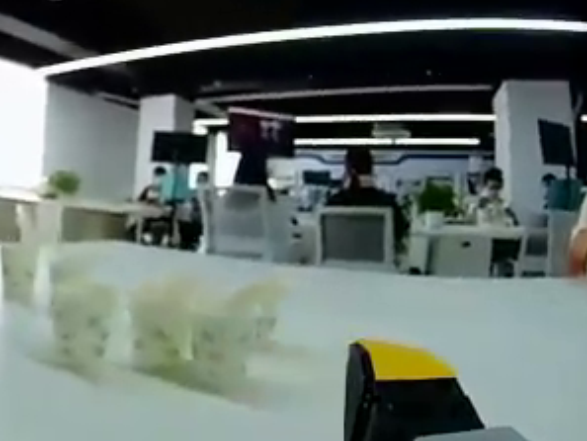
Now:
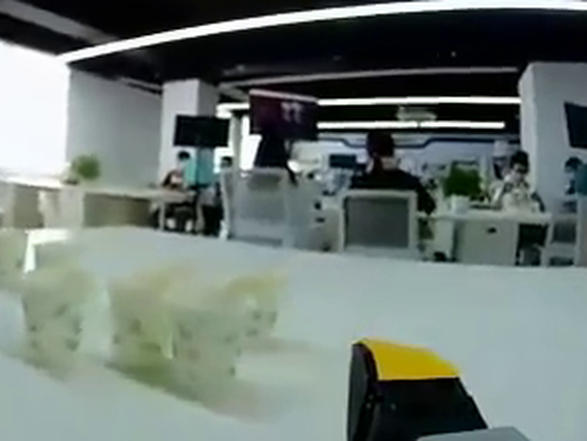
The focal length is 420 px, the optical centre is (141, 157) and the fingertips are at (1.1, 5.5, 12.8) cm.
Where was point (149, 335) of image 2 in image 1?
[172, 340]
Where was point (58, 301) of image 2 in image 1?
[89, 311]
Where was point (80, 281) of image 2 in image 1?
[105, 293]
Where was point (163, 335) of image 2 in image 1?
[181, 340]
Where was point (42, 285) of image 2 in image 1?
[74, 297]
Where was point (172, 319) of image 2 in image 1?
[195, 325]
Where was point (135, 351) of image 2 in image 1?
[159, 355]
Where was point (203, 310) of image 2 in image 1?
[222, 316]
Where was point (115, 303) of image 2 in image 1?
[136, 313]
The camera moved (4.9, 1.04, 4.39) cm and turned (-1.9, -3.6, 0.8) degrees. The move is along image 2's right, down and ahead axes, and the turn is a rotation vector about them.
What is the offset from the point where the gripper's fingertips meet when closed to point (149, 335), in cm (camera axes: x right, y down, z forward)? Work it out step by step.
Same point in image 1: (172, 340)
Lens distortion: noticeable, but triangulation still works here
Without the rotation = (172, 340) rotated by (1.9, 3.6, -0.8) degrees = (201, 324)
Shift in x = 201 − 149 = 52 px
Pixels from centre = 201 − 141 = 60 px
Depth = (focal length × move right − pixels from centre × move ahead) / shift = (420 × 4.9 − 60 × 4.39) / 52 = (2058 − 263.4) / 52 = 1794.6 / 52 = 34.5 cm
Right of the camera ≈ 0.7 cm
Down from the camera ≈ 15.7 cm
Offset = (right, down, depth) − fingertips = (0.7, 15.7, 34.5) − (1.1, 5.5, 12.8) = (-0.4, 10.2, 21.7) cm
Between the fingers? no
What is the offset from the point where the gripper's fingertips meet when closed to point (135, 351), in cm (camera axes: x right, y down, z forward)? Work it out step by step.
Same point in image 1: (159, 355)
Lens distortion: noticeable, but triangulation still works here
Without the rotation = (159, 355) rotated by (1.9, 3.6, -0.8) degrees = (188, 339)
Shift in x = 188 − 135 = 53 px
Pixels from centre = 188 − 141 = 47 px
Depth = (focal length × move right − pixels from centre × move ahead) / shift = (420 × 4.9 − 47 × 4.39) / 53 = (2058 − 206.33) / 53 = 1851.67 / 53 = 34.9 cm
Right of the camera ≈ -0.6 cm
Down from the camera ≈ 17.5 cm
Offset = (right, down, depth) − fingertips = (-0.6, 17.5, 34.9) − (1.1, 5.5, 12.8) = (-1.7, 12.0, 22.1) cm
Between the fingers? no
